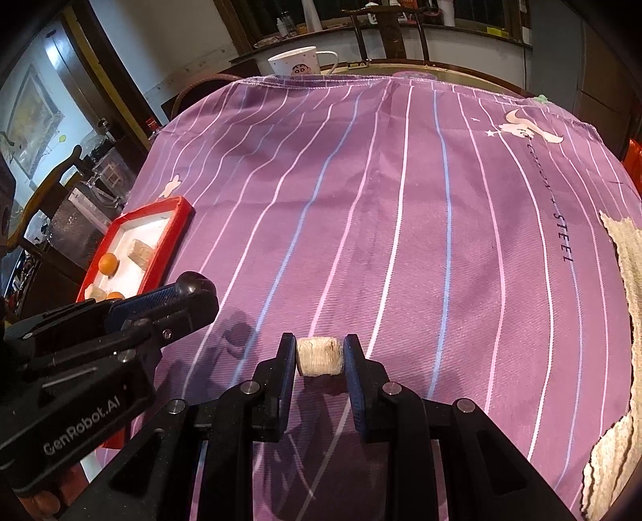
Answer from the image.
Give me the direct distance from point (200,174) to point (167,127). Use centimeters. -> 23 cm
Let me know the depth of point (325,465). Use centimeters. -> 12 cm
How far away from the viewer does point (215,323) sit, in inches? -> 8 in
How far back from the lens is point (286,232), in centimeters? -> 22 cm
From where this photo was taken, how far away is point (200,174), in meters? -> 0.33 m
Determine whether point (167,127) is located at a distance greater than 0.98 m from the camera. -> No
